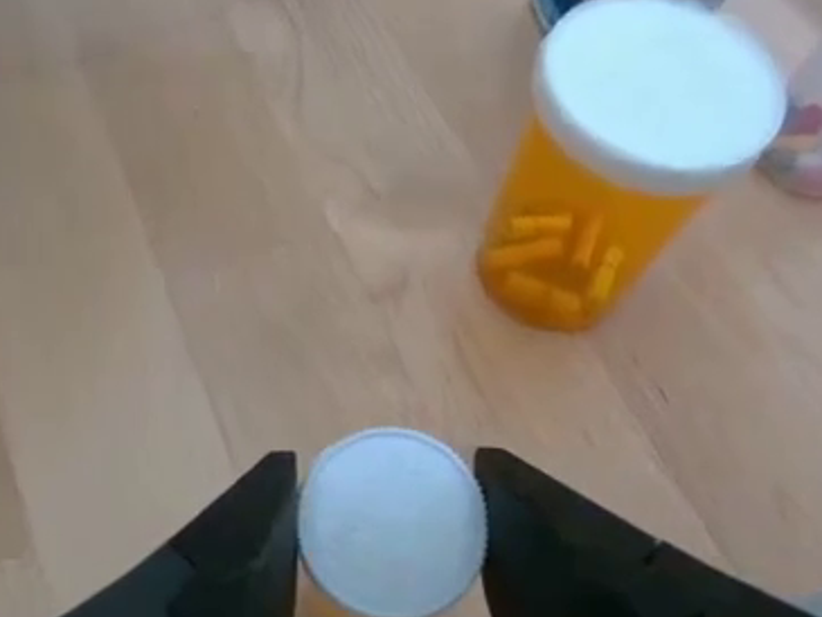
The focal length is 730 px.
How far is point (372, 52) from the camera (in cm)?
22.5
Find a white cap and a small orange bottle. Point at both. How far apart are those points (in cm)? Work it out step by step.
White cap: pixel (390, 503), depth ≈ 9.4 cm
Small orange bottle: pixel (656, 122), depth ≈ 12.7 cm
Offset in the image plane ≈ 7.8 cm
Depth offset = 12.7 - 9.4 = 3.3 cm
Straight-line distance = sqrt(offset in the image plane^2 + depth offset^2) = sqrt(7.8^2 + 3.3^2) = 8.5 cm
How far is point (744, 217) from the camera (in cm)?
20.2
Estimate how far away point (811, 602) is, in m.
0.136
